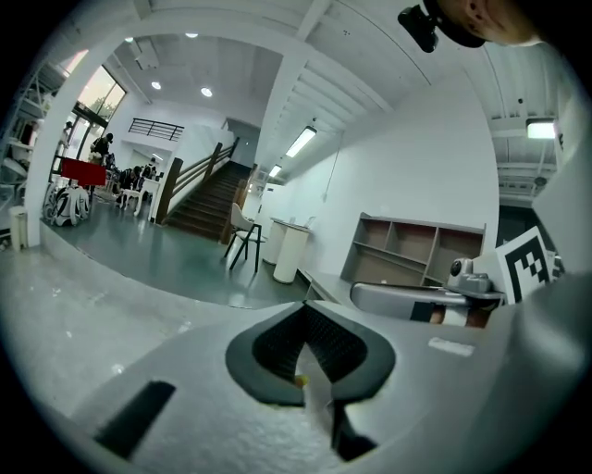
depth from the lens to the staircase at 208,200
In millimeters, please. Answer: 3016 mm
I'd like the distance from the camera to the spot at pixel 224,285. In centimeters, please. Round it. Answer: 116 cm
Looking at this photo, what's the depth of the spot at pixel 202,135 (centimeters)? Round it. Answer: 239 cm
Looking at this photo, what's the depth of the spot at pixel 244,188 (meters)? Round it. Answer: 2.39 m
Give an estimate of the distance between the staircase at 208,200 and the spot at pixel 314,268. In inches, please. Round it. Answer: 118 in
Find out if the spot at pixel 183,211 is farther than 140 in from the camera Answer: No
